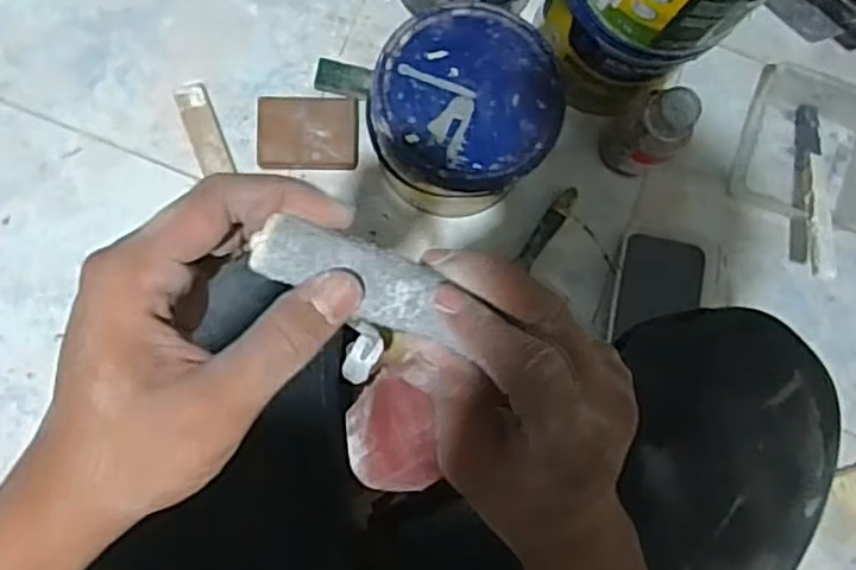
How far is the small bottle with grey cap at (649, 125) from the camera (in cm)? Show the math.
Edges: (605, 167), (694, 92)
Actual size ~ 12.8 cm
Apparent size = sqrt((694 - 605)**2 + (167 - 92)**2) = 116 px
Focal length ~ 760 px
Depth = focal length * actual size / apparent size = 760 * 12.8 / 116 = 83.9 cm
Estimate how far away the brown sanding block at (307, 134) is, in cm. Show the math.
Edges: (256, 134), (358, 134)
Actual size ~ 11.7 cm
Apparent size = 358 - 256 = 102 px
Depth = focal length * actual size / apparent size = 760 * 11.7 / 102 = 87.2 cm
